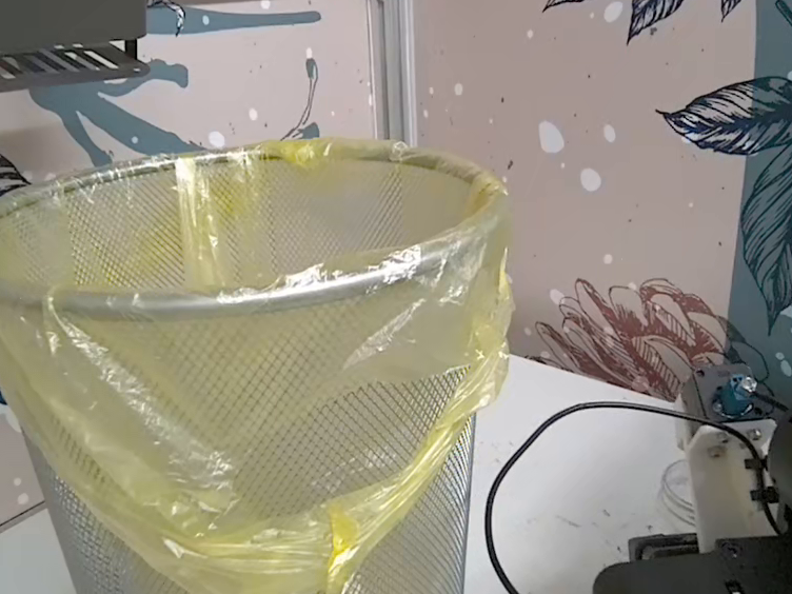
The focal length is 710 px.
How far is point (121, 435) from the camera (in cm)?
25.7
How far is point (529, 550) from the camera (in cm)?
54.1
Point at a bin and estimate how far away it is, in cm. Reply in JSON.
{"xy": [239, 320], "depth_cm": 24.5}
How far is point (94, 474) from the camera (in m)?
0.267
